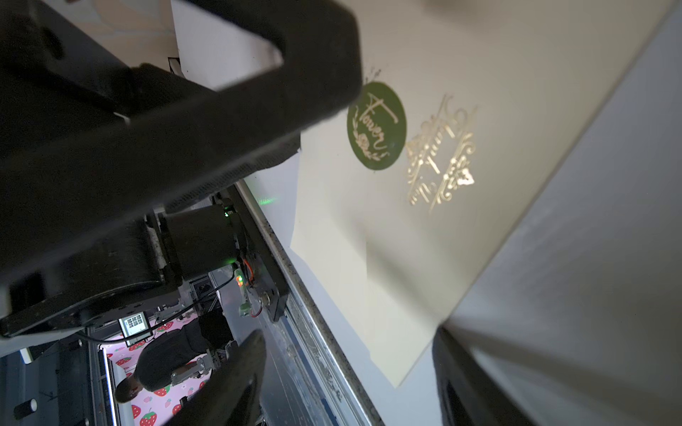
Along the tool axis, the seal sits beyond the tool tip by 1.3 inches.
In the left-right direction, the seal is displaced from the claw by 0.4 inches right.
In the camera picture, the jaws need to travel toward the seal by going up.
